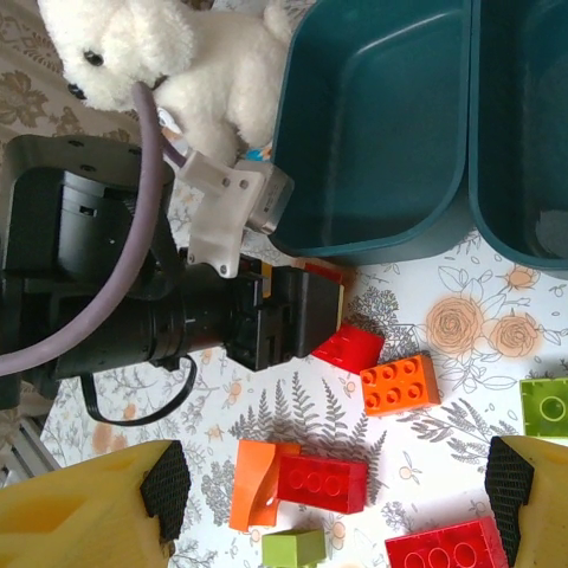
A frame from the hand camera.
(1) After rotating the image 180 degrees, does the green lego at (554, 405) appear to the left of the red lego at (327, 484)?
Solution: yes
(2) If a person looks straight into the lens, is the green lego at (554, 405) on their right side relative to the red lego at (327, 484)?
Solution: no
